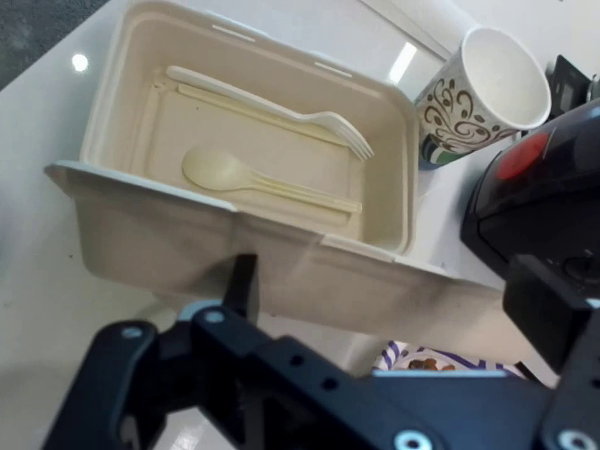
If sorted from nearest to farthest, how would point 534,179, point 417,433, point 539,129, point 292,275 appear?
point 417,433, point 292,275, point 534,179, point 539,129

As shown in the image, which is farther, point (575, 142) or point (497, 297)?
point (575, 142)

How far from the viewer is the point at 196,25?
320mm

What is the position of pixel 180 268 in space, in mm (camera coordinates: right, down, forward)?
(-45, 16, 171)

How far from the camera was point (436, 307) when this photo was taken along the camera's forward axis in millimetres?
191

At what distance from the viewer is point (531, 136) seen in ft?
1.33

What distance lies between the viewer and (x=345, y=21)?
1.512ft

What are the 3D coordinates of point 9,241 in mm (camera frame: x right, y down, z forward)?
(-177, 10, 277)

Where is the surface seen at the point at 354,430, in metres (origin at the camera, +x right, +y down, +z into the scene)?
(0.008, 0.032, 0.071)

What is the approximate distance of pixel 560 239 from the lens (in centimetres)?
36.5

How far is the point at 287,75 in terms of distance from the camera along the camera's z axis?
350 millimetres

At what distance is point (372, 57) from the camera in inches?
18.14

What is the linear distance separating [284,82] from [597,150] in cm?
23.2

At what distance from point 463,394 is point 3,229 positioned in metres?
0.28

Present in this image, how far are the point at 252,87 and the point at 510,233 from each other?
24.6 cm

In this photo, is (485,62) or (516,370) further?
(516,370)

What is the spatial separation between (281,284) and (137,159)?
0.624 ft

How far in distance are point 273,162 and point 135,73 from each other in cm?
11.8

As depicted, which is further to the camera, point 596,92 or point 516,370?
point 596,92

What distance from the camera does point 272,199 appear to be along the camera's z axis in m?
0.35

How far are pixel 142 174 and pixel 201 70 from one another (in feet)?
0.31

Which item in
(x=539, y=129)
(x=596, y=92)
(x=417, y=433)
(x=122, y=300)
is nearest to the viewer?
(x=417, y=433)

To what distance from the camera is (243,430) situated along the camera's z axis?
102 mm
